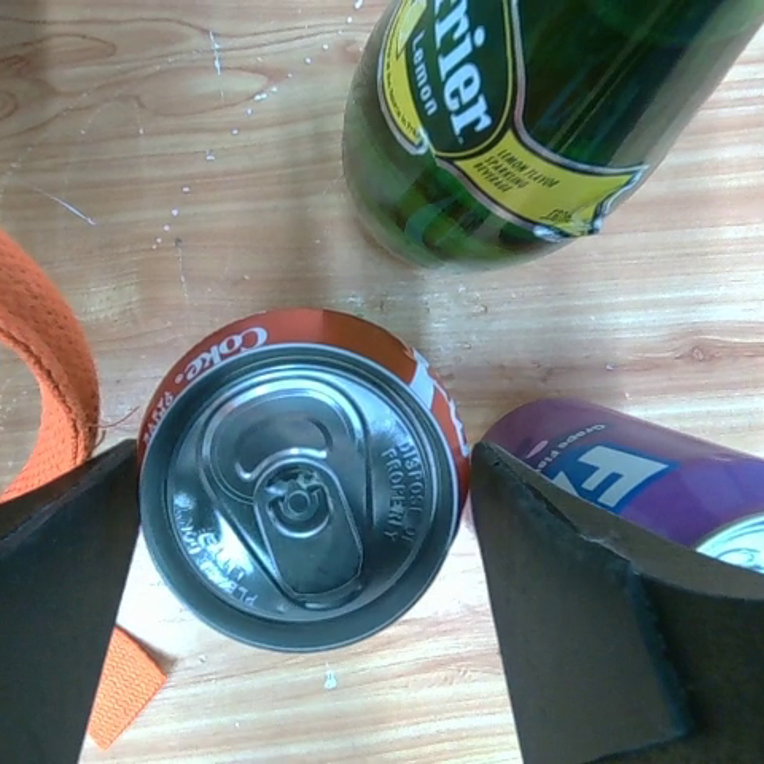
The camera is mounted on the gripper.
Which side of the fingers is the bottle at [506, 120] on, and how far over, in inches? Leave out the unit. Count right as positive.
+1.2
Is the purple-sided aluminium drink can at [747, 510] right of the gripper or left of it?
right
